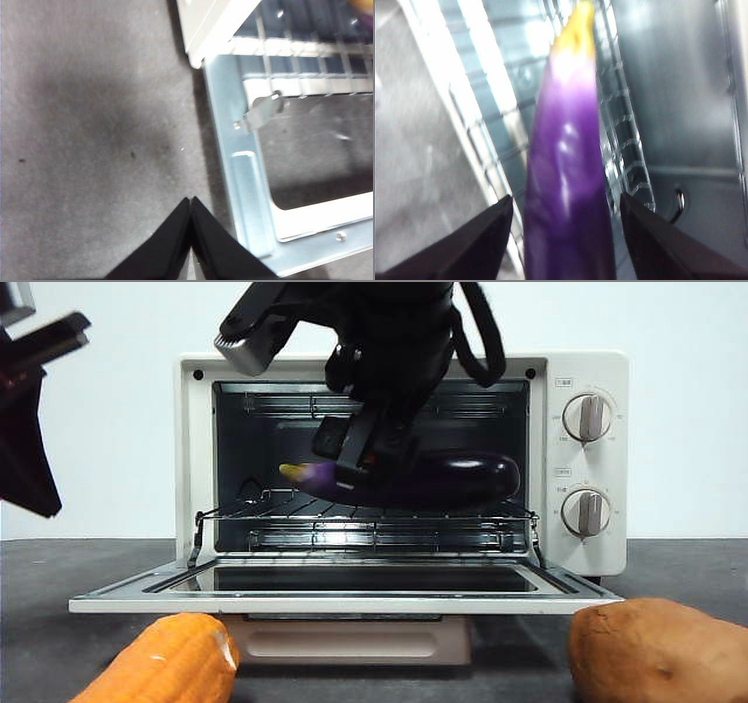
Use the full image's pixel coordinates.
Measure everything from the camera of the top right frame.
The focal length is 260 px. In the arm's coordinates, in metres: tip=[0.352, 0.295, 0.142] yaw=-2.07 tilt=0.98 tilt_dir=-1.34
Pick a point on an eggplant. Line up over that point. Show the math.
Eggplant: pixel (567, 174)
Where the gripper would land: (451, 199)
Error right in the picture ≈ -0.021 m (as if seen from straight overhead; perspective puts the point's pixel right of the landing spot)
Error up in the picture ≈ 0.010 m
Picture right, in the arm's axes = (cos(yaw), sin(yaw)) = (cos(-2.07), sin(-2.07)) = (-0.479, -0.878)
Picture up, in the arm's axes = (-sin(yaw), cos(yaw)) = (0.878, -0.479)
Move = error right × picture right + error up × picture up = -0.021 × (-0.479, -0.878) + 0.010 × (0.878, -0.479) = (0.019, 0.014) m
Goal = tip + move = (0.352, 0.295) + (0.019, 0.014) = (0.371, 0.309) m
Distance to move = √(0.019² + 0.014²) = 0.024 m
Lined up before moving (within 0.02 m)? 0.024 ≥ 0.02, so no
